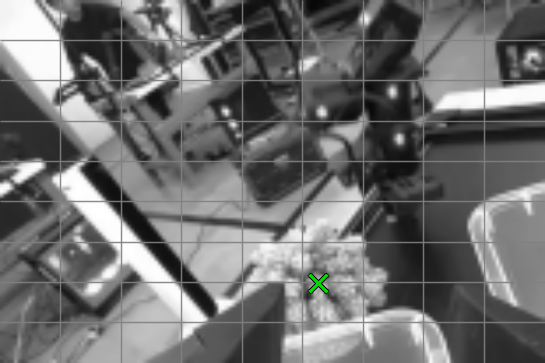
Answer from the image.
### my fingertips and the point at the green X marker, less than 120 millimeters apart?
no

